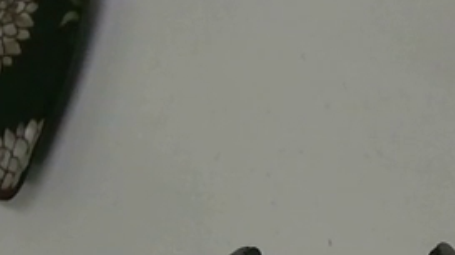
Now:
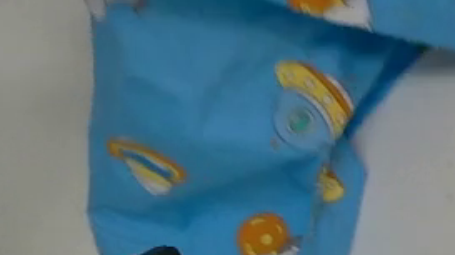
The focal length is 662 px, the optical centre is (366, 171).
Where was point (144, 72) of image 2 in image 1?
moved
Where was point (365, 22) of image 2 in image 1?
moved
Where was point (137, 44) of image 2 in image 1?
moved
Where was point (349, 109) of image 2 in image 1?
moved
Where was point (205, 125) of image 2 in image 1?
moved
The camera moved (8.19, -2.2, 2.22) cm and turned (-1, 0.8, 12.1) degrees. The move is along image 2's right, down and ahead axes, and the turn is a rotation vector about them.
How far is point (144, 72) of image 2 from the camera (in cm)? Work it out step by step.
Match in image 1: it moved, so can't triangulate
Estimated depth ≈ 29.8 cm
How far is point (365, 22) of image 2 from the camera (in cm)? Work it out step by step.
Match in image 1: it moved, so can't triangulate
Estimated depth ≈ 30.4 cm
